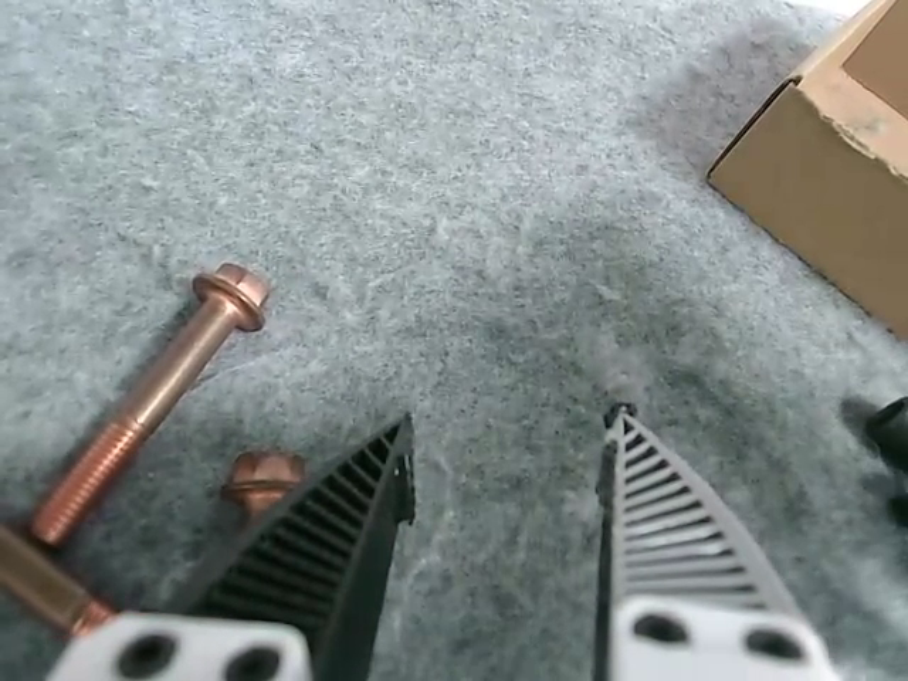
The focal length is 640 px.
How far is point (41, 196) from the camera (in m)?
0.177
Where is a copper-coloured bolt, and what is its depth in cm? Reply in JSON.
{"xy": [263, 475], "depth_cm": 14.2}
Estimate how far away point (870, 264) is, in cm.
23.5
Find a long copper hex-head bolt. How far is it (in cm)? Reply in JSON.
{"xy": [231, 294], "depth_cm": 16.2}
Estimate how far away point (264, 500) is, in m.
0.142
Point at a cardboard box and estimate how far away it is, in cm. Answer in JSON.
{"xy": [815, 166], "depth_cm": 22.8}
